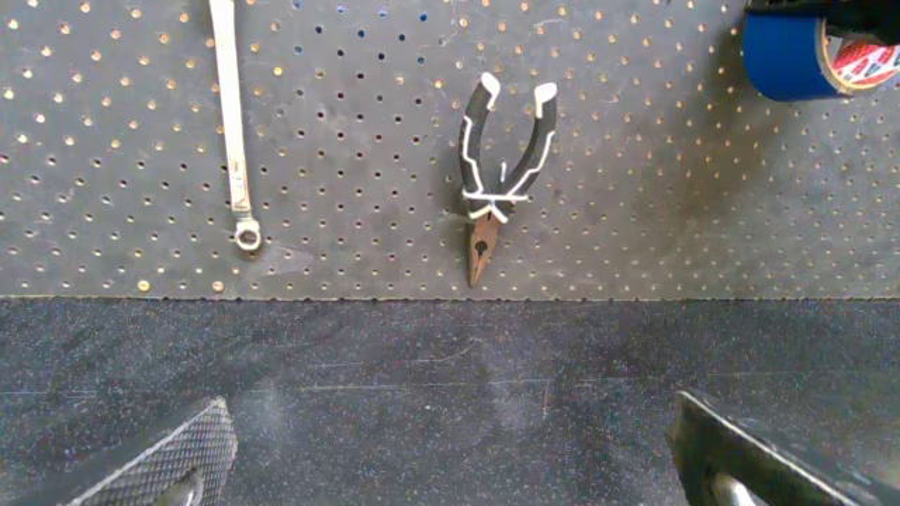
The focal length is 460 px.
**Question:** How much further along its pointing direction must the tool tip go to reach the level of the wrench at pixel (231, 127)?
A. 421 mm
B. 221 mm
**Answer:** B

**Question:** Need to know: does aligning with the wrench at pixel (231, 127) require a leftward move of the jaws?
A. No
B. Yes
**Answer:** B

